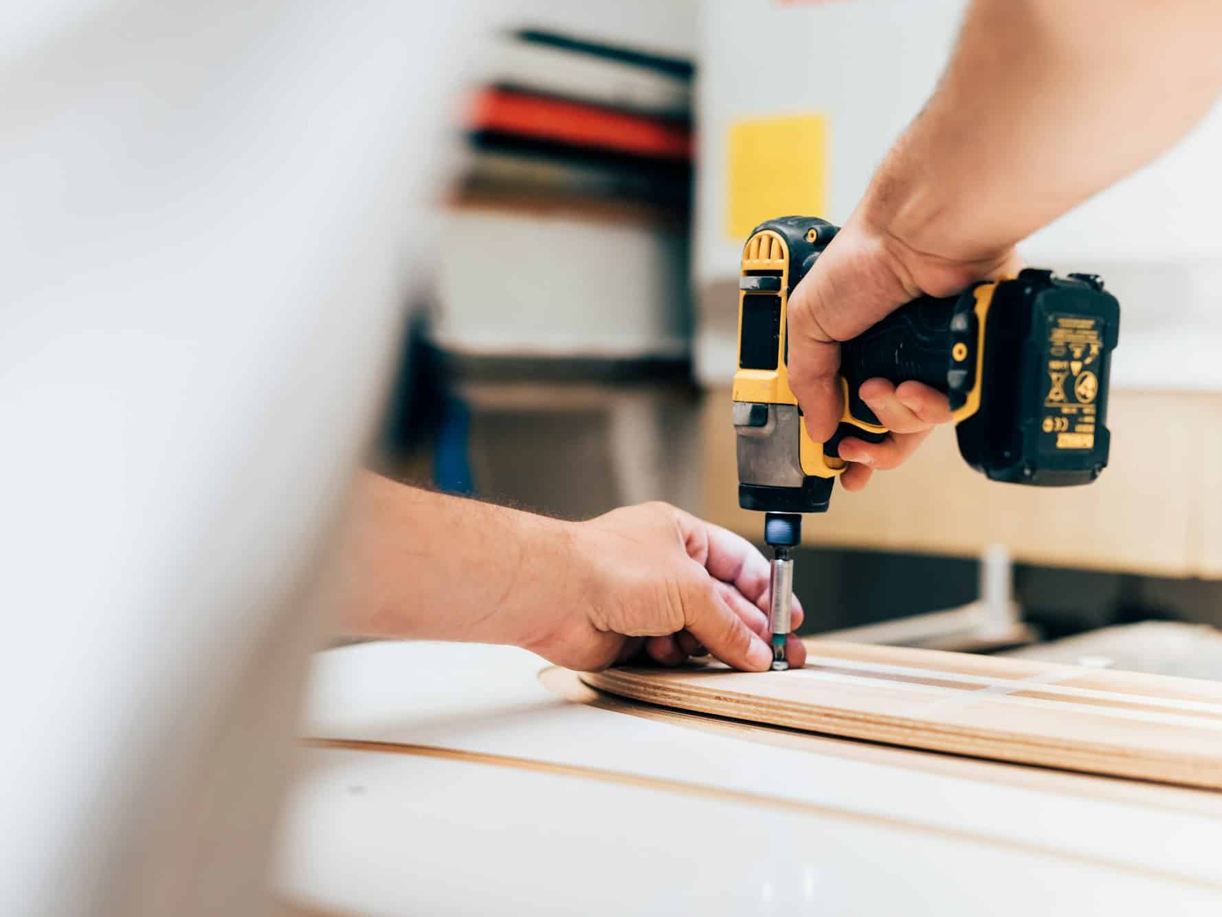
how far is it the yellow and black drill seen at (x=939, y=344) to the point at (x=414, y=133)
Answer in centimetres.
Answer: about 47.5 centimeters
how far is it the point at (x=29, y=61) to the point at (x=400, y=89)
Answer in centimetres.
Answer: about 10.5 centimeters
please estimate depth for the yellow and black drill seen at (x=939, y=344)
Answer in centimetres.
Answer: about 99.3 centimeters
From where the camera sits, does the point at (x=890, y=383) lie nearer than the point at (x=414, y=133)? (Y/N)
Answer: N
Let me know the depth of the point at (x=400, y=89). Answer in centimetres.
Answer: about 56.6 centimeters
